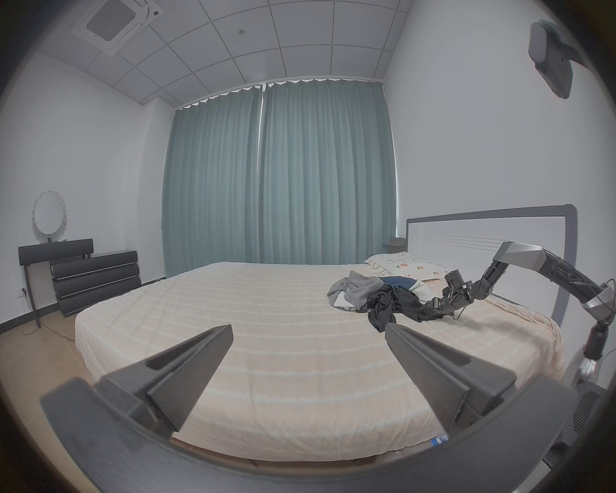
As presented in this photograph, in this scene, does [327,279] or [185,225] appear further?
[185,225]

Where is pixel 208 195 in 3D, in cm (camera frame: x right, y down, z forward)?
(-131.9, -67.6, 197.9)

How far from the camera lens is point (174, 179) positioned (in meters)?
1.99

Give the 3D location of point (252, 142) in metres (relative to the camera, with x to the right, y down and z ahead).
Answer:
(-0.707, -1.337, 1.872)

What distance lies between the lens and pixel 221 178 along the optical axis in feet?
6.39

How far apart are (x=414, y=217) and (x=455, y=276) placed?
121.1 cm

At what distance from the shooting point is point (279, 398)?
0.26 metres

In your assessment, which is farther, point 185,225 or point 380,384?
point 185,225

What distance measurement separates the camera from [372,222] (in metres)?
1.90

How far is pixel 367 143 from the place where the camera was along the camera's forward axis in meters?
1.79

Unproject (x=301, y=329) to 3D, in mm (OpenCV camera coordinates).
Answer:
(-19, 285, 533)

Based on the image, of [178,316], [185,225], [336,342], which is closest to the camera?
[336,342]

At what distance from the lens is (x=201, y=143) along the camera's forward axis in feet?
6.28

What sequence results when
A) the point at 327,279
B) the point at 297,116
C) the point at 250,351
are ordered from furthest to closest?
the point at 297,116
the point at 327,279
the point at 250,351

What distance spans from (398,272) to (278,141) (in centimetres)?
196.4

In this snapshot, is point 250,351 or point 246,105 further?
point 246,105

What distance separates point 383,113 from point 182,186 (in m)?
2.98

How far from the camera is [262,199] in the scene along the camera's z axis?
194.0 centimetres

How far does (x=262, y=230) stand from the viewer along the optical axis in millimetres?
1975

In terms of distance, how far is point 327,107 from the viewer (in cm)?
176.4

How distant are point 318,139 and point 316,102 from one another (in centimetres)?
59.3

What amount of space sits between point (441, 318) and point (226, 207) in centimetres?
228.3

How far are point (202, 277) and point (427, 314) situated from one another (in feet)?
4.45
